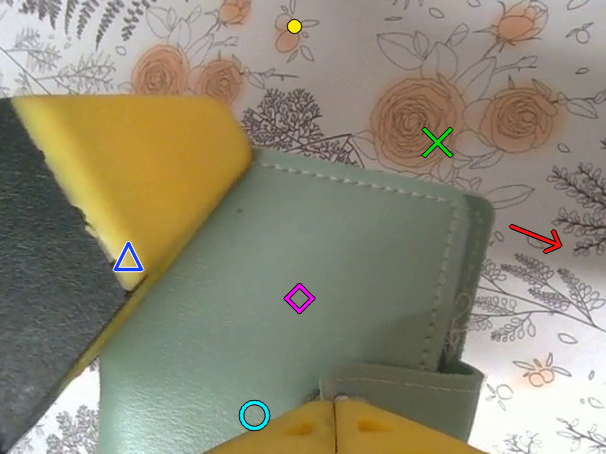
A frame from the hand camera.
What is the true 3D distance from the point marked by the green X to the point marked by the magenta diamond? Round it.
Roughly 13 centimetres
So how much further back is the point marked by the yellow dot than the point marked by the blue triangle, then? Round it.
Roughly 16 centimetres
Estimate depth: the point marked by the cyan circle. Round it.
Roughly 10 centimetres
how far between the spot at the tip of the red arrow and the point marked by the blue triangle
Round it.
Roughly 16 centimetres
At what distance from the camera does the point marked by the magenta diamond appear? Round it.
Roughly 10 centimetres
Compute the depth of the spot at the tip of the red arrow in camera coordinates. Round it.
Roughly 18 centimetres
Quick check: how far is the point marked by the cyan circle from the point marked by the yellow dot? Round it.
Roughly 20 centimetres
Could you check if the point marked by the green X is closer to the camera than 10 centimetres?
No
